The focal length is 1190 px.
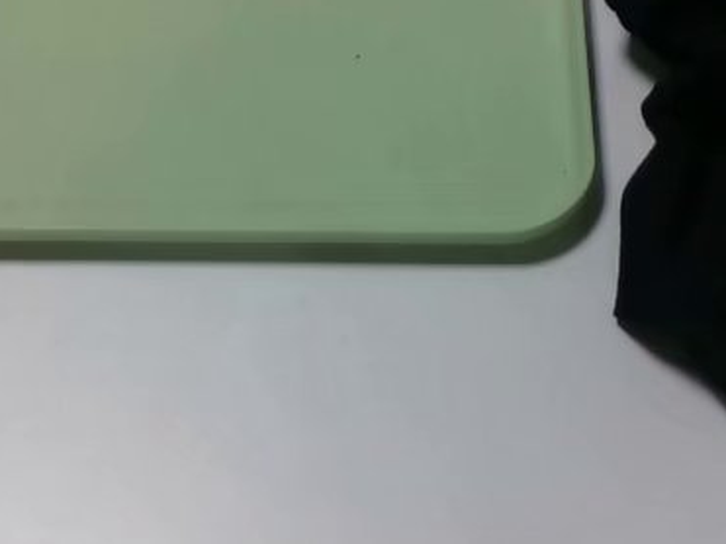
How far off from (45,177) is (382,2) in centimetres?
14.6

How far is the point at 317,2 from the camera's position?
0.472 m

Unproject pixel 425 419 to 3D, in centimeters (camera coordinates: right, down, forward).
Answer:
(2.0, 4.7, 38.1)

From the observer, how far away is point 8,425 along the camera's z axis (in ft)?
1.272

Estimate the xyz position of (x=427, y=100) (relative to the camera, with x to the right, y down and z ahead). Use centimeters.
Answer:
(2.4, -6.4, 44.4)

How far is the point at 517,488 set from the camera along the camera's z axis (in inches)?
14.48

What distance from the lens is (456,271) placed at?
408 mm

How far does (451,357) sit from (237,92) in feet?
0.445

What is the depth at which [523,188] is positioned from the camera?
0.422m

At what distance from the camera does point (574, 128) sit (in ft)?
1.418

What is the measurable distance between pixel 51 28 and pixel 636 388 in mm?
264

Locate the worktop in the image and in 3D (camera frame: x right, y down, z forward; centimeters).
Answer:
(263, 433), at (-3.2, 5.1, 38.1)

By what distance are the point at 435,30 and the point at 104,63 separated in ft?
0.420

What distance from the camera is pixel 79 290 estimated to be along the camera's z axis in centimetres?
41.2

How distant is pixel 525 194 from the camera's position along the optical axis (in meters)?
0.421
